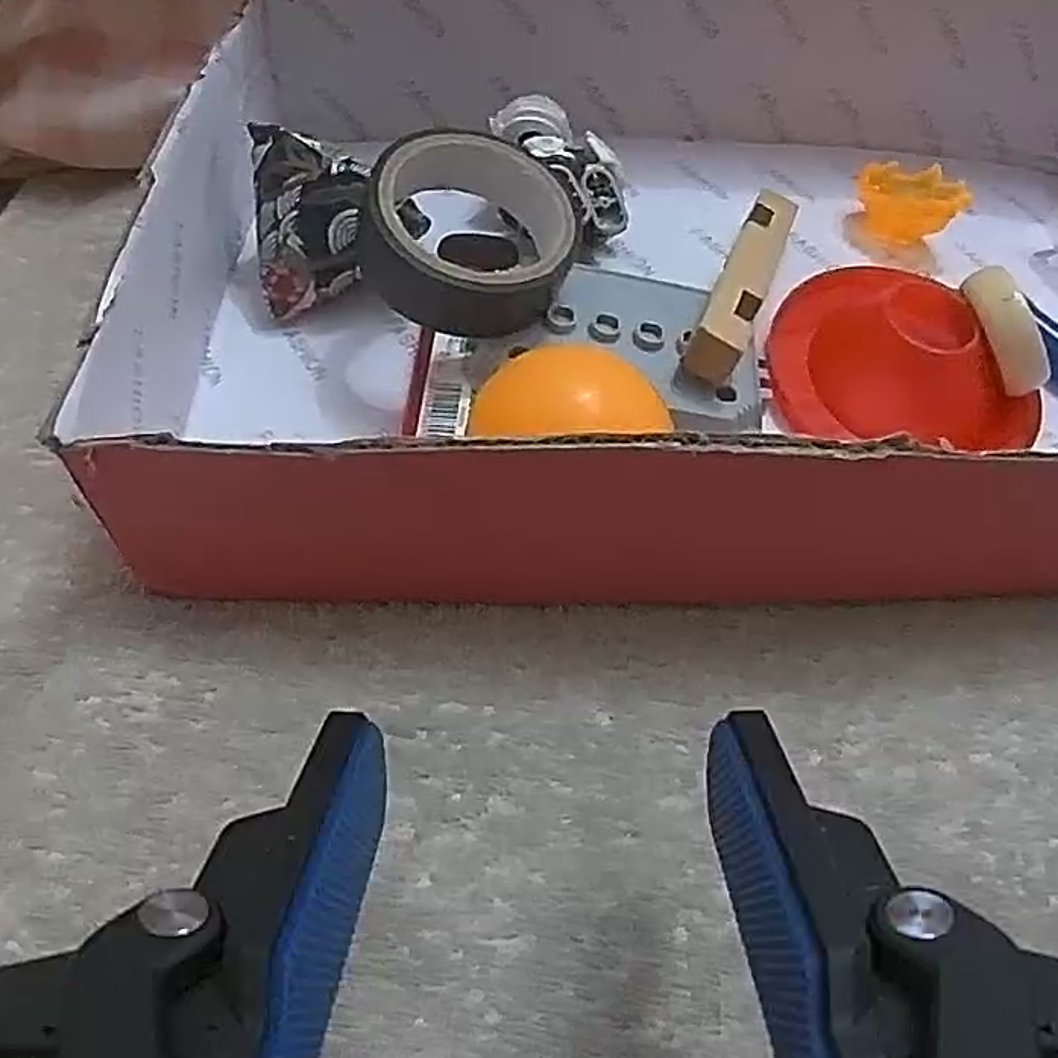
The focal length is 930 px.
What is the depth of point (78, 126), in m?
0.250
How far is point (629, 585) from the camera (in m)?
0.173
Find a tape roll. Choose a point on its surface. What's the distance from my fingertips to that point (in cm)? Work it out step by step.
Where the fingertips would meet: pixel (539, 736), depth ≈ 13.1 cm
Tape roll: pixel (483, 301), depth ≈ 18.4 cm
Forward = object depth - fingertip depth = 18.4 - 13.1 = 5.3 cm
Right of the fingertips ≈ -1.1 cm
Down from the fingertips ≈ -7.3 cm
Distance = sqrt(forward^2 + right^2 + down^2) = sqrt(5.3^2 + (-1.1)^2 + (-7.3)^2) = 9.1 cm
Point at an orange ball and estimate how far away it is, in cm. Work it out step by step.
Position in the image: (550, 390)
Opposite edges: (476, 393), (656, 387)
Apparent size = sqrt((656 - 476)^2 + (393 - 387)^2) = 180 px
Actual size ≈ 3.3 cm
Depth = focal length * actual size / apparent size = 930 * 3.3 / 180 = 17.1 cm
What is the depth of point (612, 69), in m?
0.257
